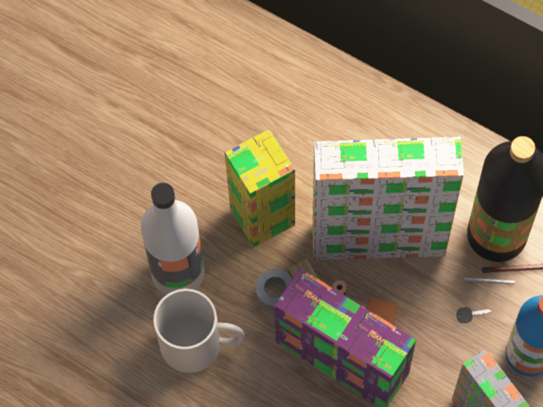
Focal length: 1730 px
How far from the camera would you say the bottle near <506, 200> is?
[A] 0.61 meters
[B] 1.18 meters
[C] 2.28 meters
[D] 0.32 meters

C

the depth at the box near <343, 339>?
[A] 7.53 meters
[B] 13.69 meters
[C] 2.28 meters
[D] 4.14 meters

C

what's the real distance the box near <343, 339> to the bottle near <506, 200>
[A] 0.69 meters
[B] 0.44 meters
[C] 1.08 meters
[D] 0.28 meters

D

Quick one: depth of the surface at <411, 2>?
[A] 1.06 meters
[B] 0.68 meters
[C] 1.64 meters
[D] 2.55 meters

D

does the camera sit more than 4 meters from the key near <468, 314>
[A] No
[B] Yes

A

